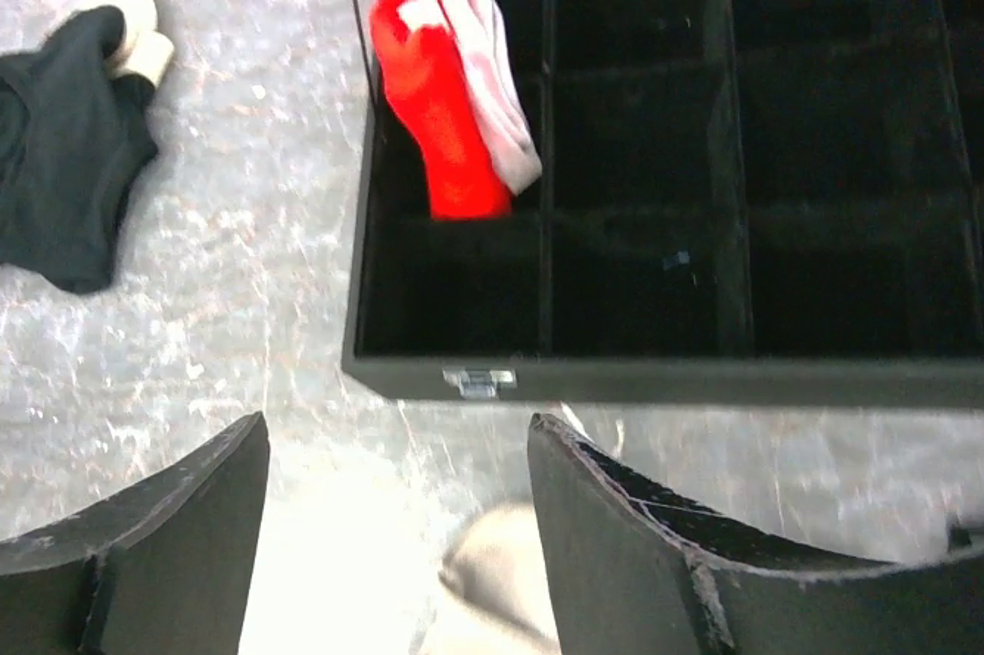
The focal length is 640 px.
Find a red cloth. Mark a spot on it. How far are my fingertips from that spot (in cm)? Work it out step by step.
Where the fingertips would meet: pixel (398, 427), depth ≈ 15.0 cm
Red cloth: pixel (419, 58), depth ≈ 28.7 cm
Forward = object depth - fingertip depth = 28.7 - 15.0 = 13.7 cm
Right of the fingertips ≈ 0.8 cm
Down from the fingertips ≈ -15.1 cm
Straight-line distance = sqrt(forward^2 + right^2 + down^2) = sqrt(13.7^2 + 0.8^2 + (-15.1)^2) = 20.4 cm
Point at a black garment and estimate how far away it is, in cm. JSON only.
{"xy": [11, 161], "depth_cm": 43.7}
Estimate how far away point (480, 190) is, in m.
0.314
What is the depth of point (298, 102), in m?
0.435
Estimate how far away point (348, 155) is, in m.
0.414
